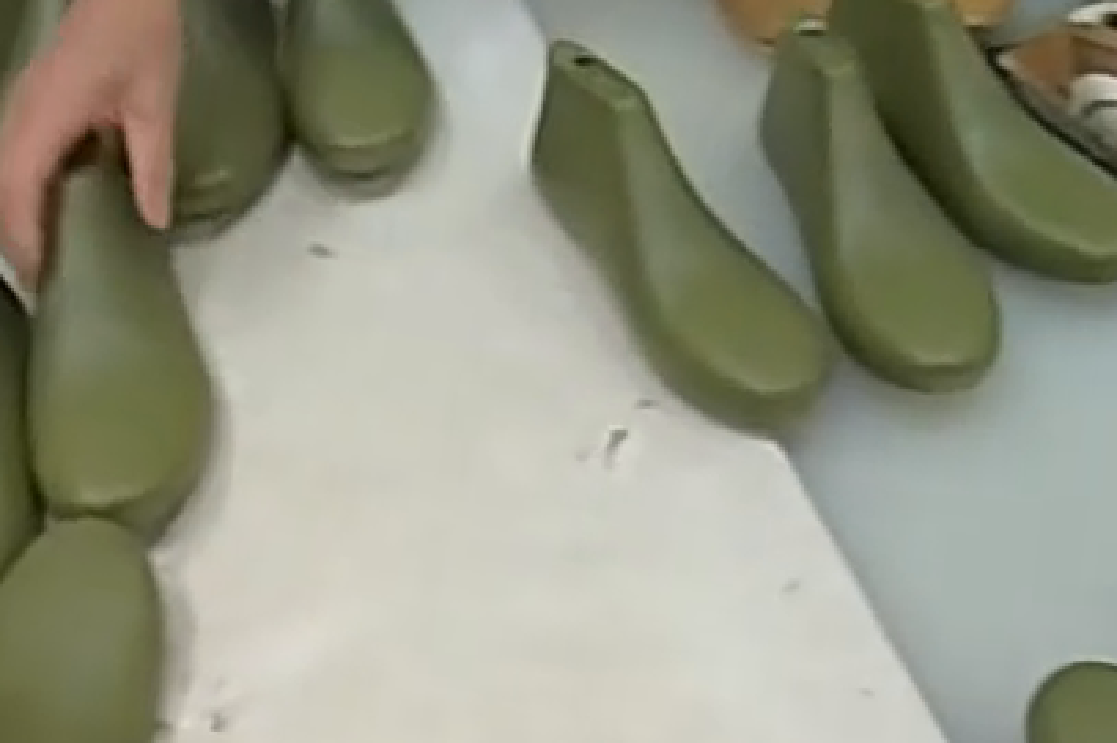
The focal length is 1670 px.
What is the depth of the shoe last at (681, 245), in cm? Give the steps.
Endpoints: (548, 47), (817, 393)
Actual size ~ 21.6 cm
Size in pixels = sqrt((817 - 548)**2 + (393 - 47)**2) = 438 px
Distance = focal length * actual size / size in pixels = 1670 * 21.6 / 438 = 82.4 cm
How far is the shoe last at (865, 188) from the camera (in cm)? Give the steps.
Endpoints: (773, 50), (980, 378)
Actual size ~ 19.5 cm
Size in pixels = sqrt((980 - 773)**2 + (378 - 50)**2) = 388 px
Distance = focal length * actual size / size in pixels = 1670 * 19.5 / 388 = 83.9 cm
